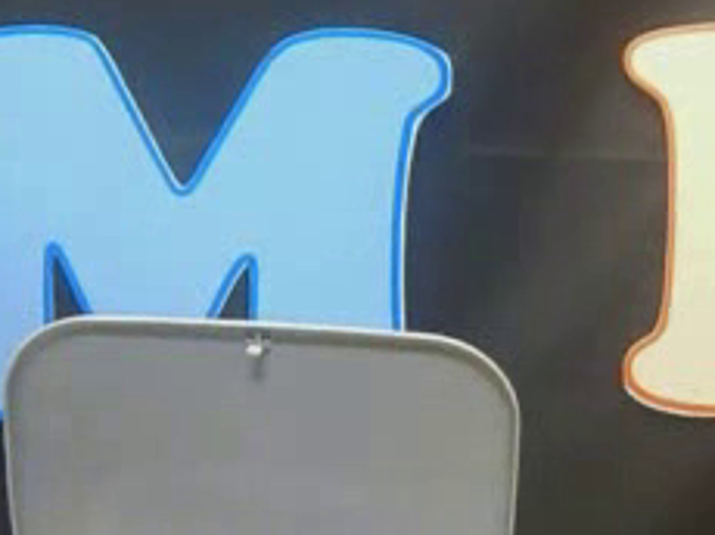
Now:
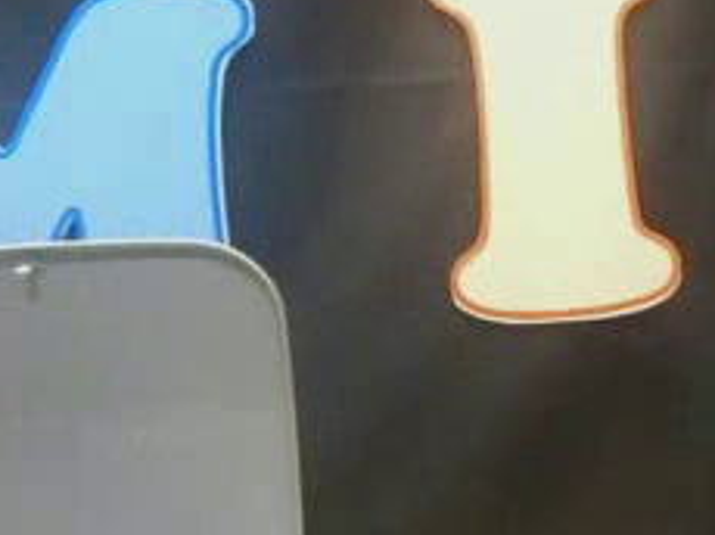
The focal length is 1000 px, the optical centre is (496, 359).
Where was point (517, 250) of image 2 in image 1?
[694, 341]
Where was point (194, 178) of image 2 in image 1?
[375, 238]
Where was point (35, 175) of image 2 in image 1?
[214, 218]
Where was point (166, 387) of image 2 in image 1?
[380, 479]
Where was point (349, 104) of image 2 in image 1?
[539, 176]
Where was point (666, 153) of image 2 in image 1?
out of view
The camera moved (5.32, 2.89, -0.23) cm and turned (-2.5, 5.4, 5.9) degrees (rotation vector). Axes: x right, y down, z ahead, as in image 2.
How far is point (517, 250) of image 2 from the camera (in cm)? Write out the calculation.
In image 1: (694, 341)
Lens distortion: too large to triangulate
Estimated depth ≈ 68.7 cm
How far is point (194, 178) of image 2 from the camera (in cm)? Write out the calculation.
In image 1: (375, 238)
Lens distortion: too large to triangulate
Estimated depth ≈ 62.6 cm
